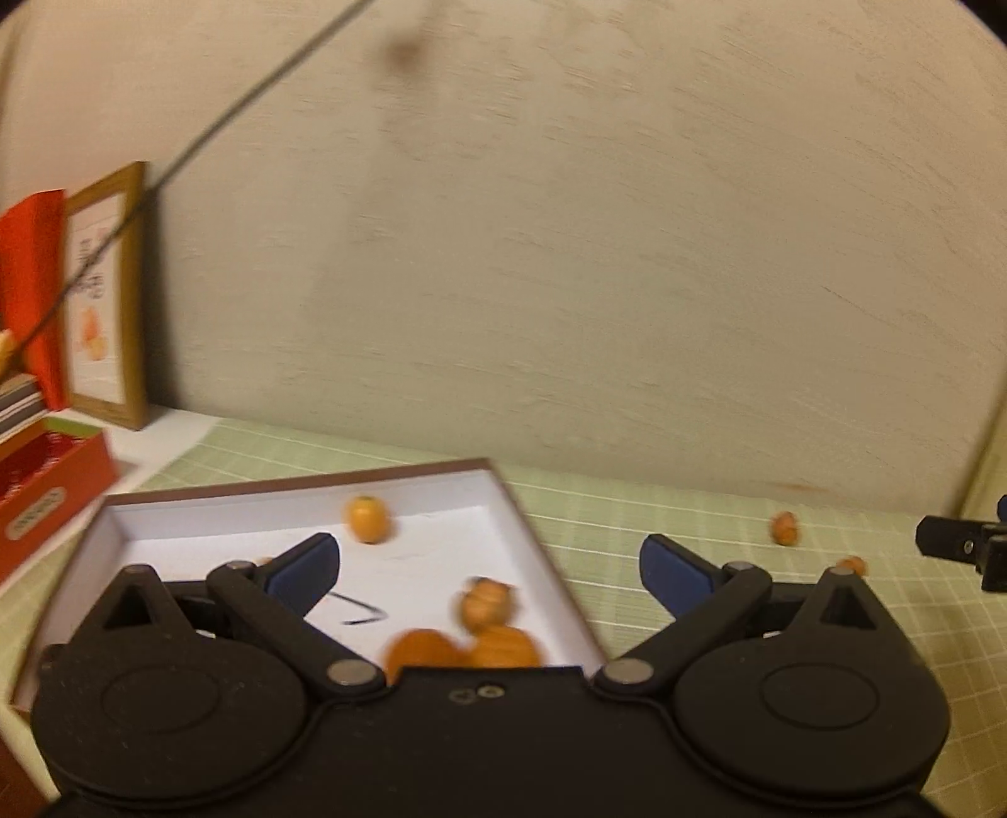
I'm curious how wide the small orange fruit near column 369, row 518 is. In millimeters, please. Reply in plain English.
My estimate is 31 mm.
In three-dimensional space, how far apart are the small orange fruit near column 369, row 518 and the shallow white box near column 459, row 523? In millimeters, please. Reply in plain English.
The distance is about 74 mm.
